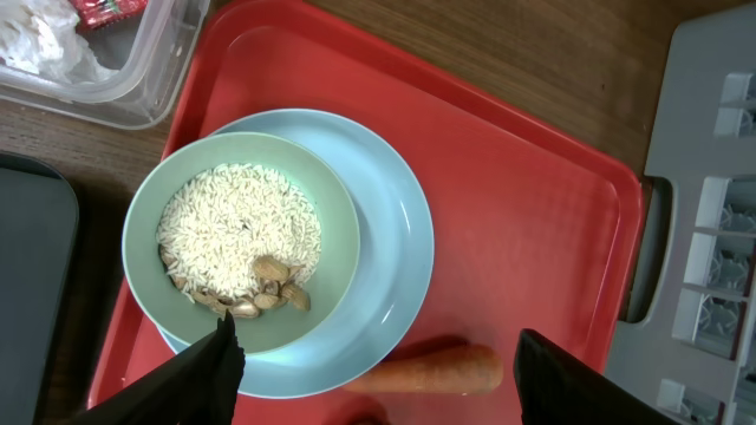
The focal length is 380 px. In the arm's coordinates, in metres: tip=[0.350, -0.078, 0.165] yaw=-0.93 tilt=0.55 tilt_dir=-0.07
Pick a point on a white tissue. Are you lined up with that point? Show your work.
White tissue: pixel (43, 47)
Spot straight below the gripper: (285, 255)
Gap right in the image ≈ -0.116 m
Gap up in the image ≈ 0.107 m
Image right, in the arm's axes = (cos(yaw), sin(yaw)) = (cos(-0.93), sin(-0.93)) = (0.598, -0.802)
Image up, in the arm's axes = (-sin(yaw), cos(yaw)) = (0.802, 0.598)
Move = gap right × image right + gap up × image up = -0.116 × (0.598, -0.802) + 0.107 × (0.802, 0.598) = (0.016, 0.157) m
New position = tip + move = (0.350, -0.078) + (0.016, 0.157) = (0.366, 0.079) m
Distance to move = √(0.016² + 0.157²) = 0.158 m
Lined up (within 0.02 m)? 0.158 ≥ 0.02, so no
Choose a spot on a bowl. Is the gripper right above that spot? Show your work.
Bowl: pixel (268, 332)
Spot straight below the gripper: (285, 255)
Gap right in the image ≈ -0.013 m
Gap up in the image ≈ -0.040 m
Image right, in the arm's axes = (cos(yaw), sin(yaw)) = (cos(-0.93), sin(-0.93)) = (0.598, -0.802)
Image up, in the arm's axes = (-sin(yaw), cos(yaw)) = (0.802, 0.598)
Move = gap right × image right + gap up × image up = -0.013 × (0.598, -0.802) + (-0.040) × (0.802, 0.598) = (-0.040, -0.013) m
New position = tip + move = (0.350, -0.078) + (-0.040, -0.013) = (0.310, -0.091) m
Distance to move = √((-0.040)² + (-0.013)²) = 0.042 m
Lined up (within 0.02 m)? 0.042 ≥ 0.02, so no
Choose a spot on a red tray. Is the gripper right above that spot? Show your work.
Red tray: pixel (534, 198)
Spot straight below the gripper: (285, 255)
Gap right in the image ≈ 0.218 m
Gap up in the image ≈ 0.036 m
Image right, in the arm's axes = (cos(yaw), sin(yaw)) = (cos(-0.93), sin(-0.93)) = (0.598, -0.802)
Image up, in the arm's axes = (-sin(yaw), cos(yaw)) = (0.802, 0.598)
Move = gap right × image right + gap up × image up = 0.218 × (0.598, -0.802) + 0.036 × (0.802, 0.598) = (0.159, -0.153) m
New position = tip + move = (0.350, -0.078) + (0.159, -0.153) = (0.509, -0.231) m
Distance to move = √(0.159² + (-0.153)²) = 0.221 m
Lined up (within 0.02 m)? 0.221 ≥ 0.02, so no
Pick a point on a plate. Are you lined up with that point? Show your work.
Plate: pixel (287, 373)
Spot straight below the gripper: (285, 255)
Gap right in the image ≈ 0.003 m
Gap up in the image ≈ -0.082 m
Image right, in the arm's axes = (cos(yaw), sin(yaw)) = (cos(-0.93), sin(-0.93)) = (0.598, -0.802)
Image up, in the arm's axes = (-sin(yaw), cos(yaw)) = (0.802, 0.598)
Move = gap right × image right + gap up × image up = 0.003 × (0.598, -0.802) + (-0.082) × (0.802, 0.598) = (-0.064, -0.051) m
New position = tip + move = (0.350, -0.078) + (-0.064, -0.051) = (0.286, -0.129) m
Distance to move = √((-0.064)² + (-0.051)²) = 0.082 m
Lined up (within 0.02 m)? 0.082 ≥ 0.02, so no
